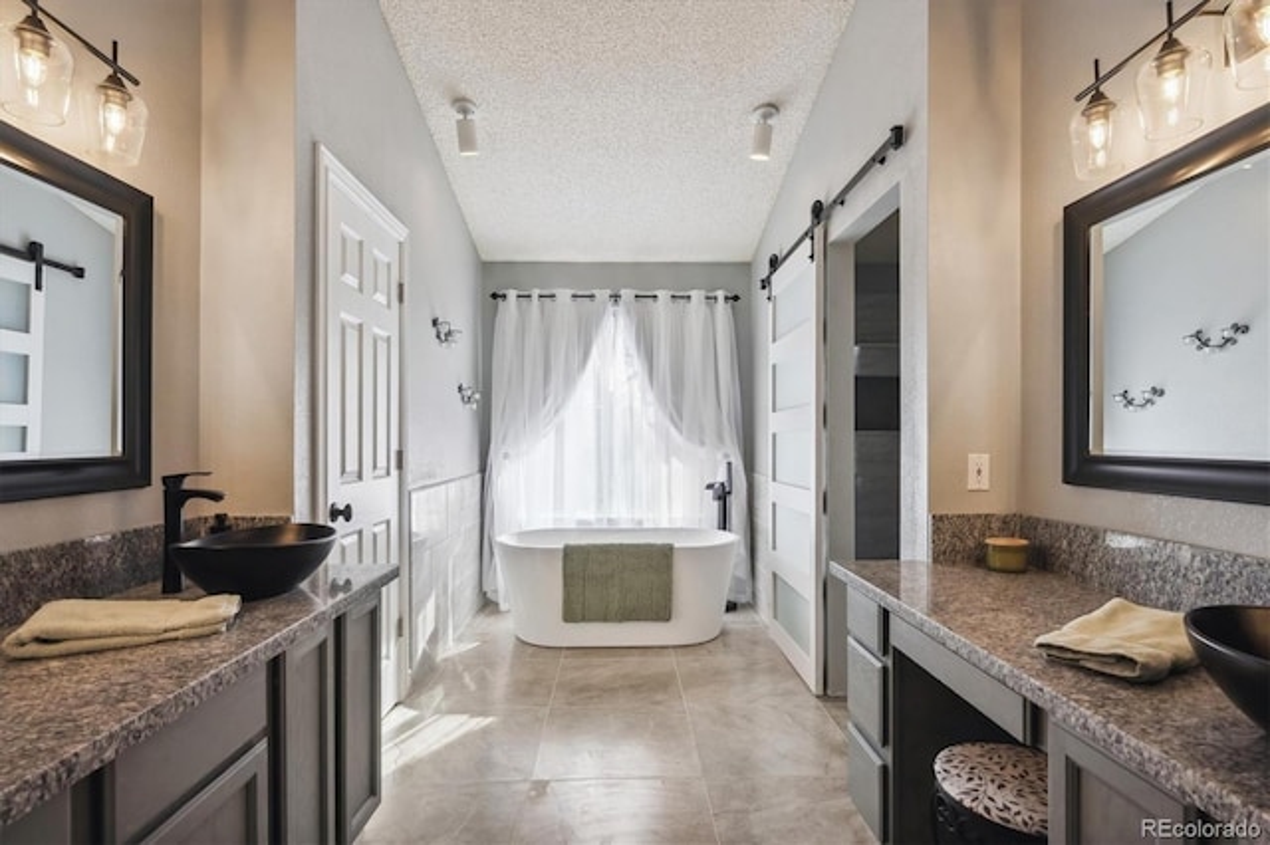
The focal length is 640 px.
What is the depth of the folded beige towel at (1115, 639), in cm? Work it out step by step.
Edge pixels: (1054, 630), (1196, 664)
Real size ≈ 25.7 cm
Size in pixels = √((1196 - 1054)² + (664 - 630)²) = 146 px
Distance = focal length × real size / size in pixels = 640 × 25.7 / 146 = 112.7 cm
